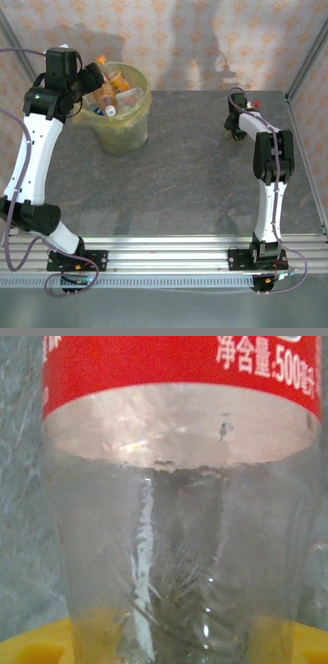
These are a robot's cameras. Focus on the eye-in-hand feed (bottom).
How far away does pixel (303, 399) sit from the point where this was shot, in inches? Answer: Close to 2.5 in.
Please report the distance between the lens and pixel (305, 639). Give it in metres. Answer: It's about 0.070 m away.
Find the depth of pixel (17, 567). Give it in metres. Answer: Roughly 0.120 m.
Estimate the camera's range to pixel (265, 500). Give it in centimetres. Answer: The depth is 5.9 cm.
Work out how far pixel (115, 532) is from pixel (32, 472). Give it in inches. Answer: Roughly 3.1 in.
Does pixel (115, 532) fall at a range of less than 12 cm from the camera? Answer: yes
